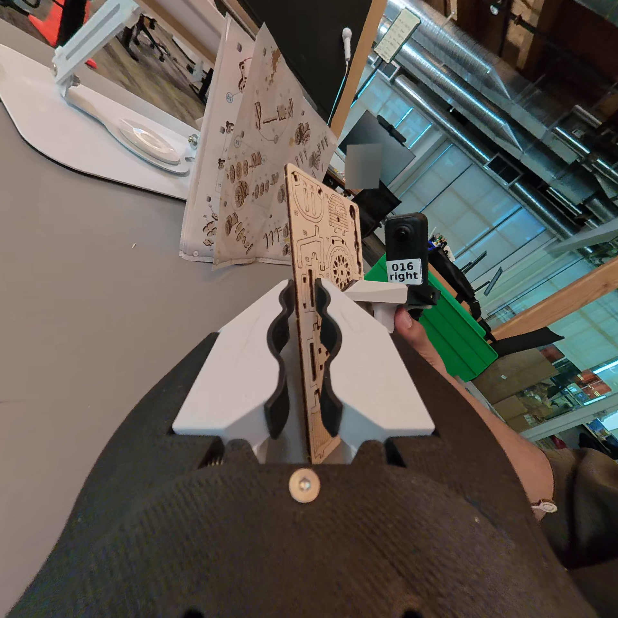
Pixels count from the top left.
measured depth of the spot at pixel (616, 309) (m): 4.5
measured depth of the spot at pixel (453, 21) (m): 3.8
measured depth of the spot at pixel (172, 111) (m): 2.6
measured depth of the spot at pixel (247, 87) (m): 0.2
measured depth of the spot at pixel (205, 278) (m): 0.2
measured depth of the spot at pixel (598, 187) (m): 3.7
